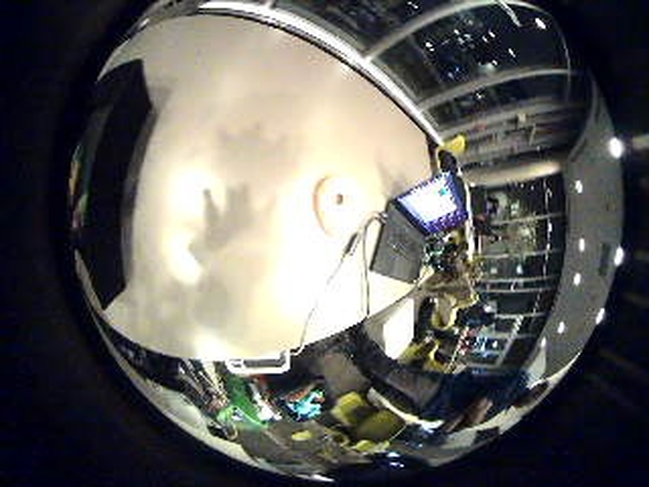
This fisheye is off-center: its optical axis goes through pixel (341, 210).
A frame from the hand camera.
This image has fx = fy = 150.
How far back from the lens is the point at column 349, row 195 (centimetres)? 38.4 cm
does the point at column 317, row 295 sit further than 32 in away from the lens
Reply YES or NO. NO
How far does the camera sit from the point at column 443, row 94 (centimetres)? 172.5 cm
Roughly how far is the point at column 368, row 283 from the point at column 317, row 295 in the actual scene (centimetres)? 16.0 cm
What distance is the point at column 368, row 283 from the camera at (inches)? 16.2 in
